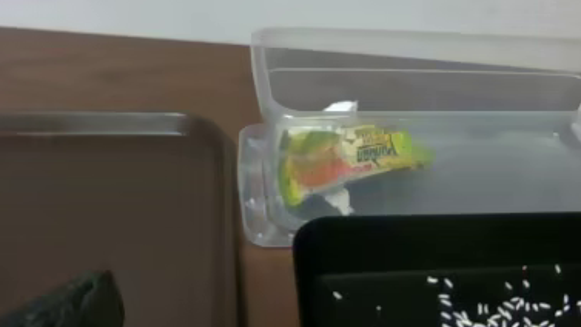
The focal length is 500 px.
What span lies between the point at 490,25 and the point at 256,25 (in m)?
0.290

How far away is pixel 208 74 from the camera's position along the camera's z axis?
0.536 metres

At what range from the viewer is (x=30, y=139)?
1.375ft

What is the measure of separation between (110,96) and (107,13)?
151 millimetres

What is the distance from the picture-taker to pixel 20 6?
58.2cm

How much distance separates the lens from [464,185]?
0.352 m

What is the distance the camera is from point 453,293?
310 millimetres

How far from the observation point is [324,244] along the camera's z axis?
307 millimetres

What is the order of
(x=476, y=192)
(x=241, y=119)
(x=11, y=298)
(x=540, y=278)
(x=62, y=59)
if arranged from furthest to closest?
(x=62, y=59), (x=241, y=119), (x=476, y=192), (x=540, y=278), (x=11, y=298)

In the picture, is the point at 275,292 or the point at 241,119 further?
the point at 241,119

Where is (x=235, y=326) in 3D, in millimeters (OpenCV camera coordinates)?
(-29, 88, 286)

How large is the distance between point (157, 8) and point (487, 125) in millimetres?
411

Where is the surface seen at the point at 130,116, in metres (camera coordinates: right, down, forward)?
(-0.131, -0.040, 0.433)

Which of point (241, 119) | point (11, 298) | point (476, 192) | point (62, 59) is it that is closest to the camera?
point (11, 298)

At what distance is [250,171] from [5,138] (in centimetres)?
19.2

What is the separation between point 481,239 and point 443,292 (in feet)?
0.140

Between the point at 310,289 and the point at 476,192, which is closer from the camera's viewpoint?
the point at 310,289

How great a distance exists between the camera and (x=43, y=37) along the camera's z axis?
58.0cm

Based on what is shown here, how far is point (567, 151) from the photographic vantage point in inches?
13.73

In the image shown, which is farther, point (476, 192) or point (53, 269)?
point (476, 192)

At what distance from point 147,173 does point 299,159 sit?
0.400ft

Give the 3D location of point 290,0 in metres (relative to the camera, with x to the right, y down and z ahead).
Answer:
(0.001, -0.189, 0.575)

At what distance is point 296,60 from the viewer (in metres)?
0.385
